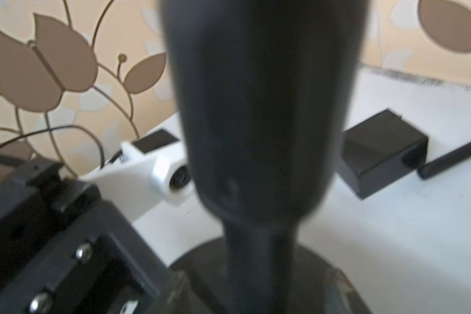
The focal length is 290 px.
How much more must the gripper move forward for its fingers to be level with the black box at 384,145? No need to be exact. Roughly 0.25 meters.
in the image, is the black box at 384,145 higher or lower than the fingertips Higher.
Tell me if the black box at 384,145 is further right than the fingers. Yes
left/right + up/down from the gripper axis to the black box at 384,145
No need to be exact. 0.16 meters to the right; 0.09 meters down.
